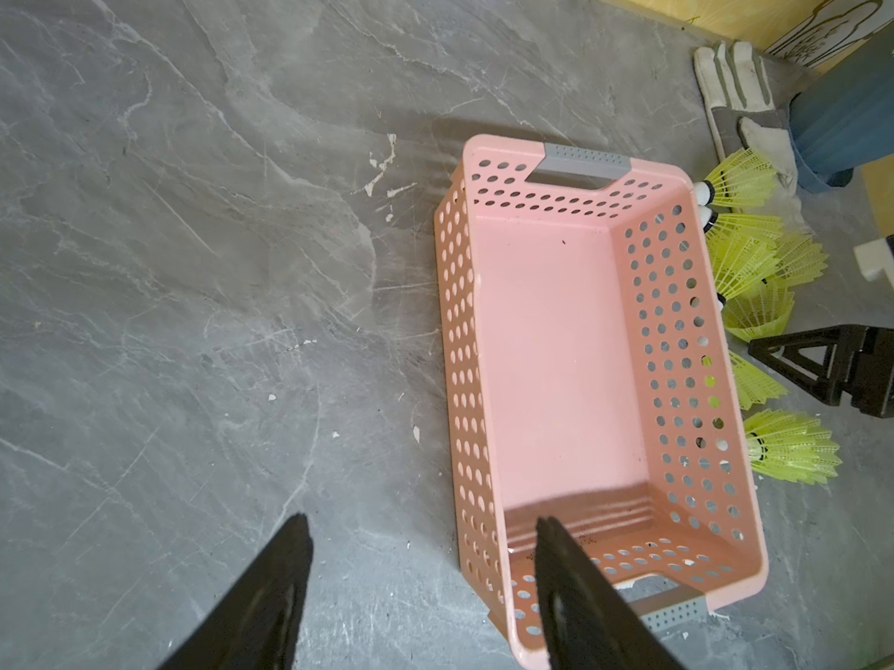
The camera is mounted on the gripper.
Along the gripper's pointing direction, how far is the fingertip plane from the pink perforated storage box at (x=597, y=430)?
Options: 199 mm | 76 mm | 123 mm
199 mm
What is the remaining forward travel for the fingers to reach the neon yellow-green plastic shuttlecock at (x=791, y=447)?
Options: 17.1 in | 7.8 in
7.8 in
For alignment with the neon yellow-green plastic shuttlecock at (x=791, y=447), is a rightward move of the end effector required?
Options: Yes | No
Yes
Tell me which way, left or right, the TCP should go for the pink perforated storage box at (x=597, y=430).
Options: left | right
right
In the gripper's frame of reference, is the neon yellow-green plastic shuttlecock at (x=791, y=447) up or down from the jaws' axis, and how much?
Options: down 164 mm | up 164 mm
down 164 mm
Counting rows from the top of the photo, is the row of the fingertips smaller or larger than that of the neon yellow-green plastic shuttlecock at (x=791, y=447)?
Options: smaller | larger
larger
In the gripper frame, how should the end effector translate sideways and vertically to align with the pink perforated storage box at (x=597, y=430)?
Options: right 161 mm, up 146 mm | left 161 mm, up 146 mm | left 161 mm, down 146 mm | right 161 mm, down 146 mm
right 161 mm, down 146 mm
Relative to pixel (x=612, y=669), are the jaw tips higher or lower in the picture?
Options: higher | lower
higher
